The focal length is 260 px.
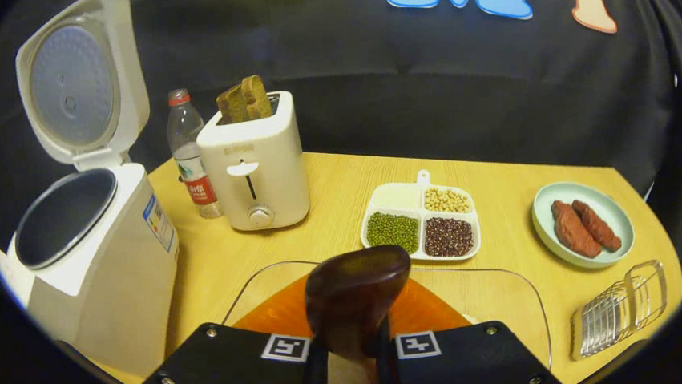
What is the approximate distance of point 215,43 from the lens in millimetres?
474

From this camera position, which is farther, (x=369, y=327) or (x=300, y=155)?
(x=300, y=155)

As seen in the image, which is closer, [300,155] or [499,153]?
[300,155]

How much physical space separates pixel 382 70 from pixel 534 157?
1.519 ft

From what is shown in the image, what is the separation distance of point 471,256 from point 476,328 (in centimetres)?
25.4

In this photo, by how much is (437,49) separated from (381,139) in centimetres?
26.7

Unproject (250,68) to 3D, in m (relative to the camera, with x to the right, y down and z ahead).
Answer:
(-0.217, -0.319, 0.513)

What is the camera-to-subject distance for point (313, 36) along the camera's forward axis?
45.3 centimetres

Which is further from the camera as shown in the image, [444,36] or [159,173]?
[159,173]

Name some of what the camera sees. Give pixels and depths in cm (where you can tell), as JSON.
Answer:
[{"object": "wooden spoon", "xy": [356, 300], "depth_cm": 6.8}, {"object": "open rice cooker", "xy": [92, 251]}, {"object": "clear tray", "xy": [517, 300]}]

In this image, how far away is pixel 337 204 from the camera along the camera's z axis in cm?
40.0

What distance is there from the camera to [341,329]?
74mm

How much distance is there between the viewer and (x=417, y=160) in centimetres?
49.2

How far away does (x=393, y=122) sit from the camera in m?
0.553

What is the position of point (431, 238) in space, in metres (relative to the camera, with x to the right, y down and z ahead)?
(0.114, 0.070, 0.311)

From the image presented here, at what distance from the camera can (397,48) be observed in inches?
17.60

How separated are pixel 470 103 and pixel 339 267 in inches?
22.11

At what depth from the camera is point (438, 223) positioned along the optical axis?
1.089ft
